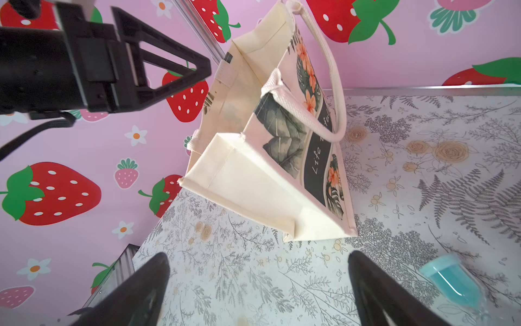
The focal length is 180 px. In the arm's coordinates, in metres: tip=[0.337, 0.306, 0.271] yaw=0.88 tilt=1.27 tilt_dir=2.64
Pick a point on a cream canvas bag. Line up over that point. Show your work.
Cream canvas bag: at (266, 163)
Going straight down, the gripper lands at: (351, 314)
Error right in the picture ≈ -0.008 m
Error up in the picture ≈ 0.091 m
Picture right, in the arm's axes = (cos(yaw), sin(yaw)) = (cos(0.88), sin(0.88)) = (0.637, 0.771)
Picture up, in the arm's axes = (-sin(yaw), cos(yaw)) = (-0.771, 0.637)
Move = error right × picture right + error up × picture up = -0.008 × (0.637, 0.771) + 0.091 × (-0.771, 0.637) = (-0.075, 0.052) m
Goal = tip + move = (0.337, 0.306) + (-0.075, 0.052) = (0.262, 0.358) m
Distance to move = √((-0.075)² + 0.052²) = 0.091 m
Lined up to begin with (within 0.02 m)? 0.091 ≥ 0.02, so no
